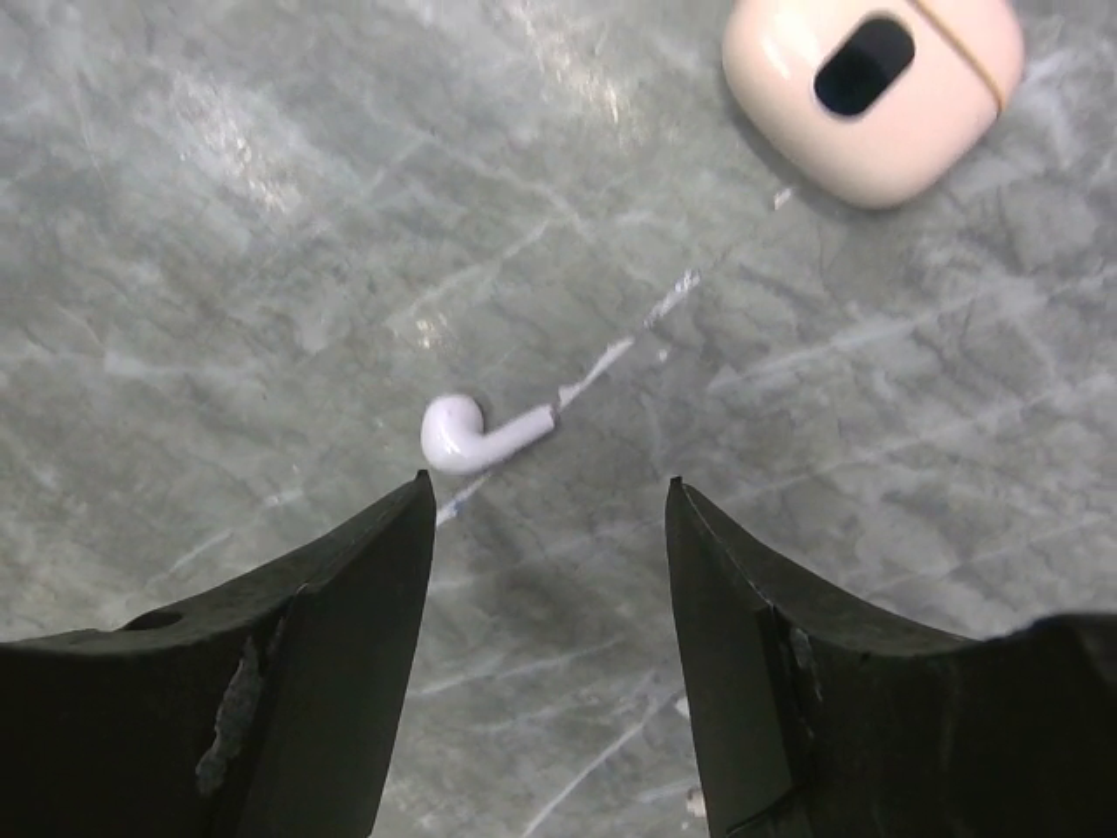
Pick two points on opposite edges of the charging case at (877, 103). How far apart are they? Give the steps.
Real size ≈ 5.0 cm
Endpoints: (740, 103), (1006, 103)
Size in the image = 1006 - 740 = 266 px
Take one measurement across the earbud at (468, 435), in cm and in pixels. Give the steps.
Real size ≈ 2.5 cm
Endpoints: (421, 430), (528, 443)
Size in the image = sqrt((528 - 421)^2 + (443 - 430)^2) = 108 px
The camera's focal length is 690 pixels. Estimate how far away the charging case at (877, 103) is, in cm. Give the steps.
Distance from the camera = focal length * real size / size in the image = 690 * 5.0 / 266 = 13.0 cm
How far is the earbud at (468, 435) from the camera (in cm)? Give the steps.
Distance from the camera = focal length * real size / size in the image = 690 * 2.5 / 108 = 16.0 cm
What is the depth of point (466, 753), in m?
0.19
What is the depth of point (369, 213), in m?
0.16
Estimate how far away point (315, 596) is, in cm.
8.6
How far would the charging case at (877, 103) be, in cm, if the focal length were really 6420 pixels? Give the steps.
Distance from the camera = focal length * real size / size in the image = 6420 * 5.0 / 266 = 120.7 cm
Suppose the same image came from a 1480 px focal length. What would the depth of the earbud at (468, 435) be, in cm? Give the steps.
Distance from the camera = focal length * real size / size in the image = 1480 * 2.5 / 108 = 34.3 cm
